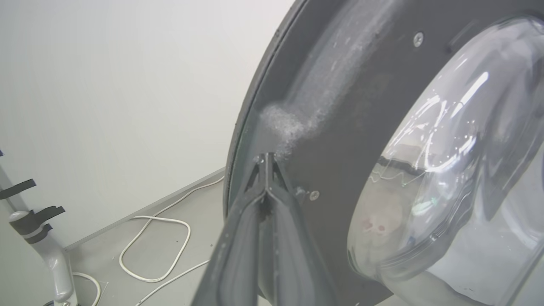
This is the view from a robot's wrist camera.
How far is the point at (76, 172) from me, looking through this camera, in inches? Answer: 27.4 inches
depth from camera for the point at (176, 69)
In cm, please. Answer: 73.7 centimeters
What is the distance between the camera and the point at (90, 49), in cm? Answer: 59.7 centimeters
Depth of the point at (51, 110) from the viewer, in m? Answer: 0.575 meters
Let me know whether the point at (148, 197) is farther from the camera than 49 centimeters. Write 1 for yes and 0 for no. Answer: 1
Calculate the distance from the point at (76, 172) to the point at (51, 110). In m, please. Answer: 0.230 meters
